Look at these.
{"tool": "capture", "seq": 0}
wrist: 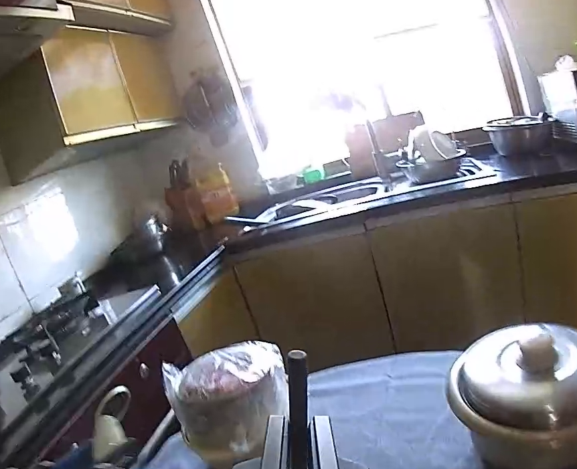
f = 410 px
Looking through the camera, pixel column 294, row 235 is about 1.20 meters away.
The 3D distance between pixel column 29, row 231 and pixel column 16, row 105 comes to 0.43 meters.
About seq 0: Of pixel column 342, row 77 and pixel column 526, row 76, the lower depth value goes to pixel column 526, row 76.
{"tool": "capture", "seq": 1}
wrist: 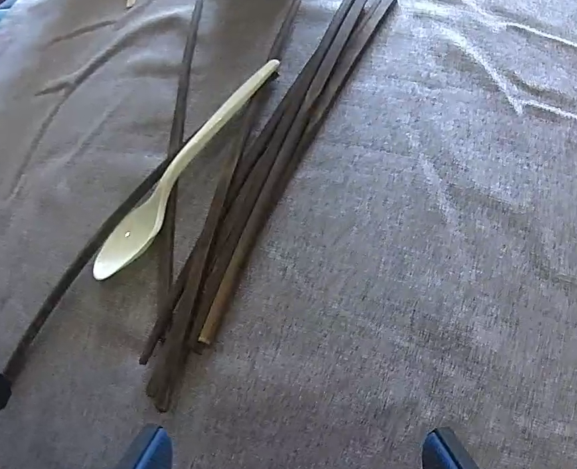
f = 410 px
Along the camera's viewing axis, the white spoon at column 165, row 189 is 0.20 meters out.
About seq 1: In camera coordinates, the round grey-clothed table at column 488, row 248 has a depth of 0.17 meters.
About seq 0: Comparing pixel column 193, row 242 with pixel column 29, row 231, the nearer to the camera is pixel column 29, row 231.
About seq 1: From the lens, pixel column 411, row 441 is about 0.15 meters away.
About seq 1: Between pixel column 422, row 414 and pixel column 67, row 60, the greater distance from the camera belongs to pixel column 67, row 60.
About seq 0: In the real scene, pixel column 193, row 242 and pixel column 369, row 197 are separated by 0.66 meters, point to point.
